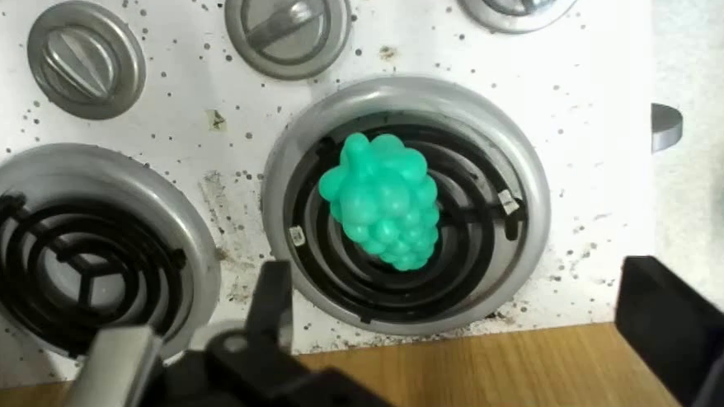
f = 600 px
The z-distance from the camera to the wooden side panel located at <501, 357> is 30 cm.
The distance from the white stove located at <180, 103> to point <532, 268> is 18 cm.
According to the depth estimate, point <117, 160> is 29 cm from the camera.
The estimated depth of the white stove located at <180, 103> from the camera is 28 cm.
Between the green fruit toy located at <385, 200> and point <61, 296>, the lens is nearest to the green fruit toy located at <385, 200>.
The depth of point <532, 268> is 29 cm.
